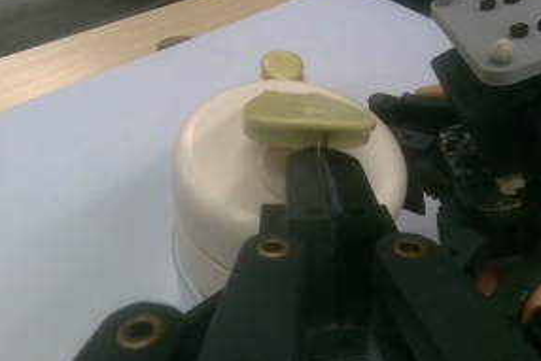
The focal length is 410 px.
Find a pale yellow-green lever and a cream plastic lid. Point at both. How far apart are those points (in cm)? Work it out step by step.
Pale yellow-green lever: pixel (294, 120), depth ≈ 9.7 cm
Cream plastic lid: pixel (226, 167), depth ≈ 10.9 cm
Gap across the image ≈ 2.1 cm
Depth gap = 10.9 - 9.7 = 1.2 cm
Total distance = √(gap across the image² + depth gap²) = √(2.1² + 1.2²) = 2.4 cm
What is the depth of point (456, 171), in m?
0.14
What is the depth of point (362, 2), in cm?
49.3
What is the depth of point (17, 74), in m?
0.36
